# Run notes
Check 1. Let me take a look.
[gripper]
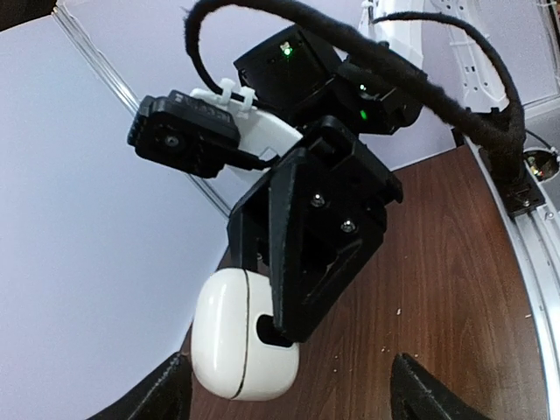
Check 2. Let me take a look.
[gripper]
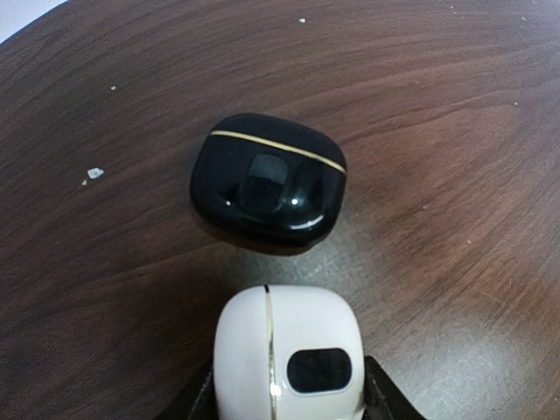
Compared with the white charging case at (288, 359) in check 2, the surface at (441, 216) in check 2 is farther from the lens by 5.2 cm.
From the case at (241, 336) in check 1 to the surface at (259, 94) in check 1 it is 17.3 cm.
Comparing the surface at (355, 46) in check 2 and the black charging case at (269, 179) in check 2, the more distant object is the surface at (355, 46) in check 2.
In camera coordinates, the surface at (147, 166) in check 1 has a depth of 75.8 cm.
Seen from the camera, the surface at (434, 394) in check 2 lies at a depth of 10.1 cm.
